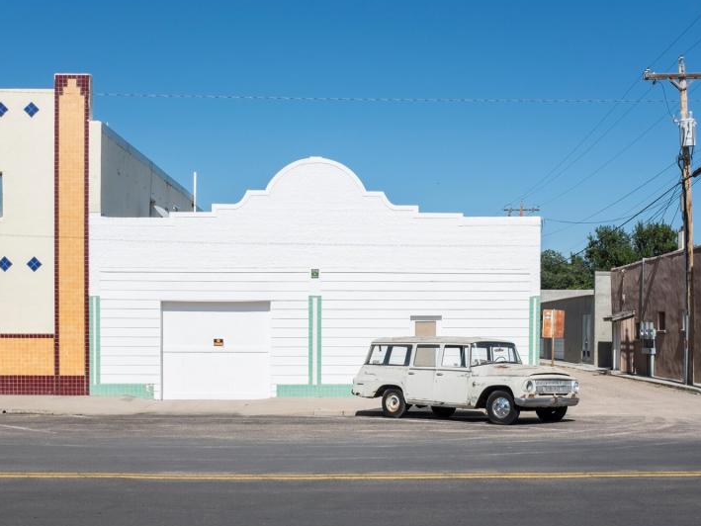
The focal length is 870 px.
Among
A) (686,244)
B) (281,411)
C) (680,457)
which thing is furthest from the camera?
(686,244)

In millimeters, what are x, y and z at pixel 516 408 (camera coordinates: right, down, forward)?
(3352, 2946, 17679)

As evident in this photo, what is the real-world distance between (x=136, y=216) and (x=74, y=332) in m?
6.31

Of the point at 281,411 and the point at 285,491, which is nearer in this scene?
the point at 285,491

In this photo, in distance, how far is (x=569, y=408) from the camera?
21.3 metres

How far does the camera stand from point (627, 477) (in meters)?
11.4

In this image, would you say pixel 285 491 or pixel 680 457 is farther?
pixel 680 457

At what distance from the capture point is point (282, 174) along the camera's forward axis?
77.9ft

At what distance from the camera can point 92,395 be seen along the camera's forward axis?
76.7 feet

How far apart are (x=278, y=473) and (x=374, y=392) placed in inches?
314

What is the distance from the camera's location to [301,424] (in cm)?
1827

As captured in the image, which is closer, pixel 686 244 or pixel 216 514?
pixel 216 514

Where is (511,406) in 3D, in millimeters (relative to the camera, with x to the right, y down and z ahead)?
(3252, 2907, 17677)

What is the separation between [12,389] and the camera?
76.5 feet

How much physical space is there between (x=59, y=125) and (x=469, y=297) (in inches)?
473

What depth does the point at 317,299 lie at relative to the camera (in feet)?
77.8

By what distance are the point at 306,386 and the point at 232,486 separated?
12997 millimetres

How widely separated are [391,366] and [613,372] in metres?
20.9

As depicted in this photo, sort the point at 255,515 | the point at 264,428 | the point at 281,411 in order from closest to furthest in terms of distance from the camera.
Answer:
the point at 255,515 → the point at 264,428 → the point at 281,411

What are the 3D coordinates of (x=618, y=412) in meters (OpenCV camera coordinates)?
(6.29, 3.52, 20.63)

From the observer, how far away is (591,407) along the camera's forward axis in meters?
21.6

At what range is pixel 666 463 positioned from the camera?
41.3 ft

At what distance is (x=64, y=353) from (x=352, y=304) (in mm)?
7883
